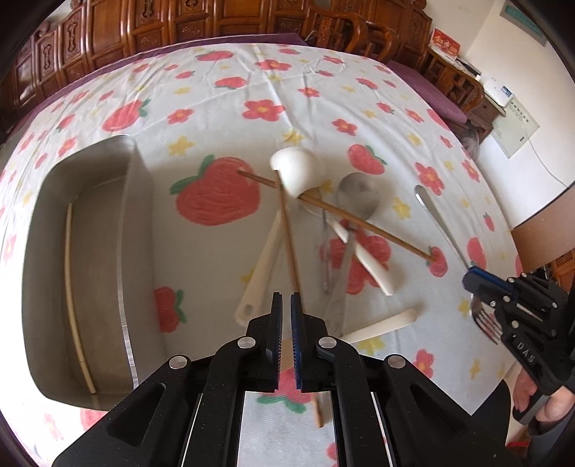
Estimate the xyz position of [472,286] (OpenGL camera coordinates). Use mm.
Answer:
(166, -38, -144)

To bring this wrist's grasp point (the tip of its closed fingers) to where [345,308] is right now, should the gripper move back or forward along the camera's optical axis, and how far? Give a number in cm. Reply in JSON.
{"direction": "forward", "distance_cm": 3.6}

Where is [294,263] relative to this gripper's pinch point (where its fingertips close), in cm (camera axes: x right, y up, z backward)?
(0.6, 2.0, -4.1)

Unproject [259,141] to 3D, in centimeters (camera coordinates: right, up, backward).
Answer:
(-3.0, 11.2, -22.1)

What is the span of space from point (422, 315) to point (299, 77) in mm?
399

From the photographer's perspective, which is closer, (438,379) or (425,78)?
(438,379)

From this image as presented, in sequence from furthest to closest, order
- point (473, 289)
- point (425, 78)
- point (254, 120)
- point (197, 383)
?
point (425, 78) > point (254, 120) > point (473, 289) > point (197, 383)

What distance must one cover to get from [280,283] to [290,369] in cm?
6.6

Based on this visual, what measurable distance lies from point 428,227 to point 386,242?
71 mm

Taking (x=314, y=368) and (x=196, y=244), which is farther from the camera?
(x=196, y=244)

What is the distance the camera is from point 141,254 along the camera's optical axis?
0.133m

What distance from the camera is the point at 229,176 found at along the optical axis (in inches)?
7.76

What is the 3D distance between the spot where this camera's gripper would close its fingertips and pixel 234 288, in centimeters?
4.8

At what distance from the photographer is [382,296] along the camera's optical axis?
0.573ft

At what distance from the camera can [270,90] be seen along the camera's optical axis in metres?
0.272

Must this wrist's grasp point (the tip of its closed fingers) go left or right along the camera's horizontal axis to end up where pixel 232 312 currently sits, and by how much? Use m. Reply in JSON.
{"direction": "left", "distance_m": 0.039}

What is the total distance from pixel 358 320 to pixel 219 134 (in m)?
0.235

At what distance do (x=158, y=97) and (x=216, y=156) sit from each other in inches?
7.37

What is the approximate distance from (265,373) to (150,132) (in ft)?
0.927

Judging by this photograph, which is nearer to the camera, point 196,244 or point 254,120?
point 196,244

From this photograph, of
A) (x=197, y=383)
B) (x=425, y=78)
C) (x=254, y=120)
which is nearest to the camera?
(x=197, y=383)

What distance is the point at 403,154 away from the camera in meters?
0.261

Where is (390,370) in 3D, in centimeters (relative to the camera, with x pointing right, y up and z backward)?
(3.5, -4.2, -6.0)

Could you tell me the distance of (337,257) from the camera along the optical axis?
182mm

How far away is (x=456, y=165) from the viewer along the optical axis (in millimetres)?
289

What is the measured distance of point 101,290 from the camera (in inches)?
5.29

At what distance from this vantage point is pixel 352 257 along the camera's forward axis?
0.182m
